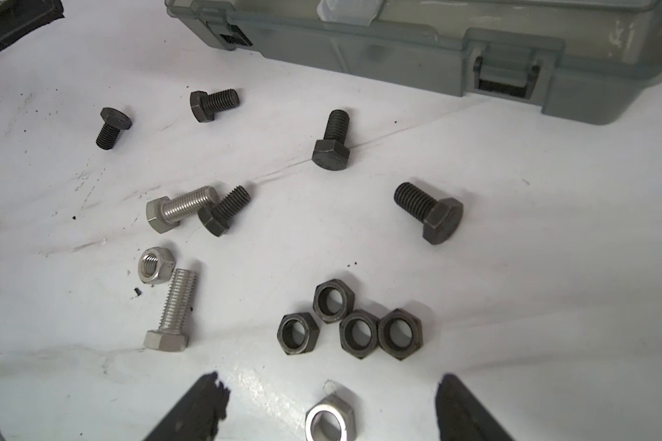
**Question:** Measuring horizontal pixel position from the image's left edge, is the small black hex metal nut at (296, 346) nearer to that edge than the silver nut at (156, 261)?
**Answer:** no

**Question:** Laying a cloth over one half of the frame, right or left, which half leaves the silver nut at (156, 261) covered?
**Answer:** left

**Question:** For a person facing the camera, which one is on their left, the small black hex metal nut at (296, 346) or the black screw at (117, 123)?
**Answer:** the small black hex metal nut

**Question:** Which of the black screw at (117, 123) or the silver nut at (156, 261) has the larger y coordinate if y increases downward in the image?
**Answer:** the silver nut

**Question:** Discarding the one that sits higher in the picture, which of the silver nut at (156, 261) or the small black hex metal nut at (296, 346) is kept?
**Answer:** the small black hex metal nut

